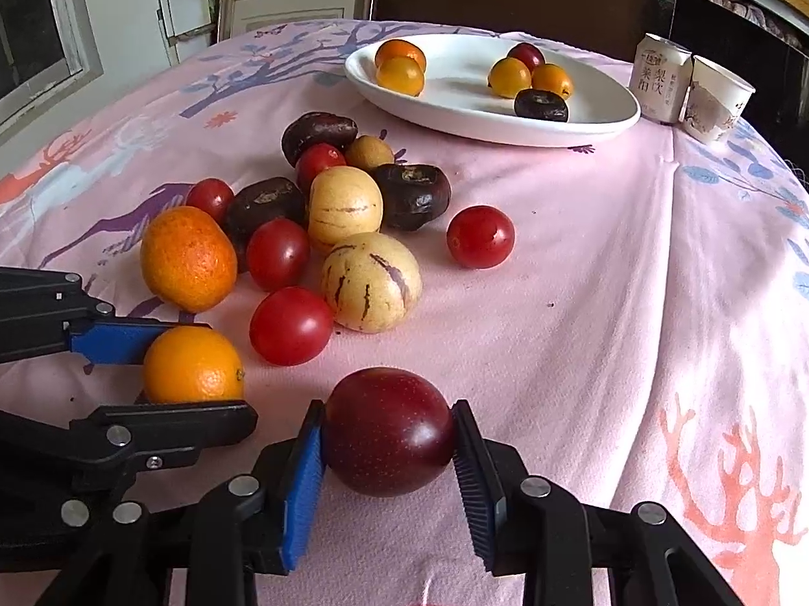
From which side of the photo should a sideways-moving cover start so that the small orange at column 191, row 365 stays visible longer than the red fruit at column 389, row 437, right or left?
1: right
2: left
1
Sliding the small orange at column 191, row 365 straight sideways in the image until it meets the red fruit at column 389, row 437, which direction would it travel: left or right?
1: left
2: right
2
